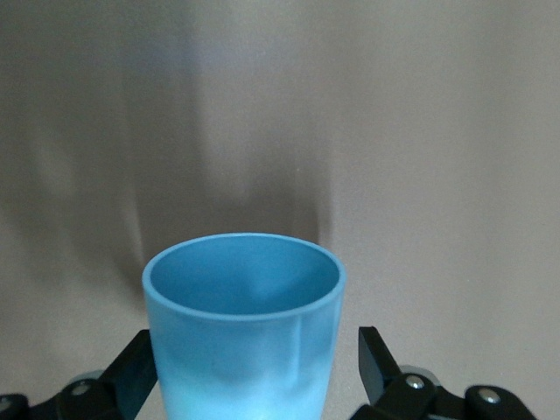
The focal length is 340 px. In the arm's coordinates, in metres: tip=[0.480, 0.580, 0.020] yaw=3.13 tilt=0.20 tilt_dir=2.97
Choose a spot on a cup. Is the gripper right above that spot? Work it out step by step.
Cup: at (246, 351)
Spot straight below the gripper: (259, 334)
Gap right in the picture ≈ -0.012 m
Gap up in the picture ≈ 0.024 m (measured in the arm's xy plane; from this camera angle, the point appears below the landing spot)
Picture right, in the arm's axes = (cos(yaw), sin(yaw)) = (cos(3.13), sin(3.13)) = (-1.000, 0.012)
Picture up, in the arm's axes = (-sin(yaw), cos(yaw)) = (-0.012, -1.000)
Move = gap right * picture right + gap up * picture up = -0.012 * (-1.000, 0.012) + 0.024 * (-0.012, -1.000) = (0.012, -0.024) m
Target = tip + move = (0.480, 0.580) + (0.012, -0.024) = (0.492, 0.556) m
Length of the move = sqrt(0.012^2 + (-0.024)^2) = 0.027 m
Lined up (within 0.02 m)? 0.027 >= 0.02, so no
